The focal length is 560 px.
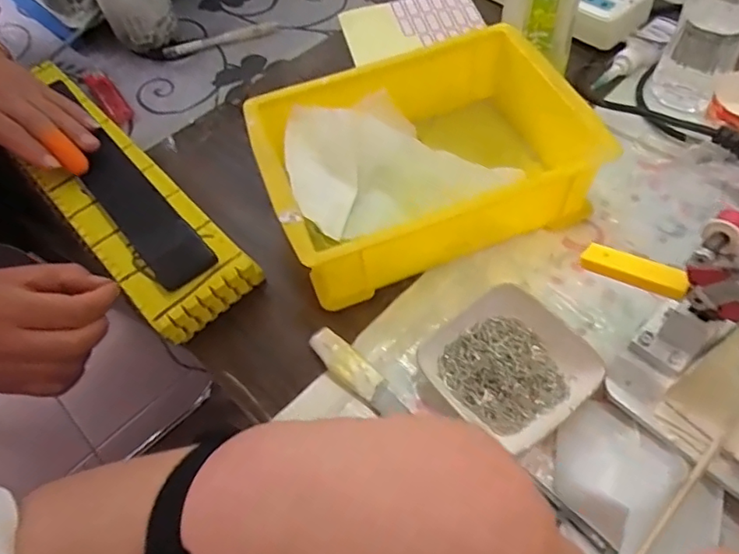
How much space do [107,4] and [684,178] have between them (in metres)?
0.592

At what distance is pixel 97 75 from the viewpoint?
2.011ft

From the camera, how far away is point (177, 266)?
0.408 meters

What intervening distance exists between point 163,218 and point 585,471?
0.347 meters

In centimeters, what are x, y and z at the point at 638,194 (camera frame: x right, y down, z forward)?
(22.5, -6.9, 45.7)

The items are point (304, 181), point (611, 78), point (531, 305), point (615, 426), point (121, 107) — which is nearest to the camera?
point (615, 426)

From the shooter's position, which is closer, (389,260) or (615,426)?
(615,426)

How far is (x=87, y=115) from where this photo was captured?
494 mm

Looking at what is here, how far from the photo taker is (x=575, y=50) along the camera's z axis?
1.816ft

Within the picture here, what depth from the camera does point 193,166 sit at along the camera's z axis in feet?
1.780

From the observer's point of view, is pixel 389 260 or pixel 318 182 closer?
pixel 389 260

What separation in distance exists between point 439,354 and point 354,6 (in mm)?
454

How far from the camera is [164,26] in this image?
2.017 feet

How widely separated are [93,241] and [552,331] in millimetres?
354

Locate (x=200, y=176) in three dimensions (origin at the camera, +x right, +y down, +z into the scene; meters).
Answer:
(-0.163, -0.097, 0.541)

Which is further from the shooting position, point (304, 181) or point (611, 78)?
point (611, 78)

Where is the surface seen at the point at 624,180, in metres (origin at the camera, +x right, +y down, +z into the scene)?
(0.218, -0.083, 0.466)

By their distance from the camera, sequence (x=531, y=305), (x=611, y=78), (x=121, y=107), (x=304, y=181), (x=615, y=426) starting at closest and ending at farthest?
(x=615, y=426) < (x=531, y=305) < (x=304, y=181) < (x=611, y=78) < (x=121, y=107)

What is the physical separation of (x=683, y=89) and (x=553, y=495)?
1.257 ft

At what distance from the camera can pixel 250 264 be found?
1.367ft

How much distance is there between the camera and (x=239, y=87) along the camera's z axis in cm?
58.4

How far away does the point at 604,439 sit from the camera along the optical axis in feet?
1.115

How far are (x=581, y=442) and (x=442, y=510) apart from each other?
17.9cm
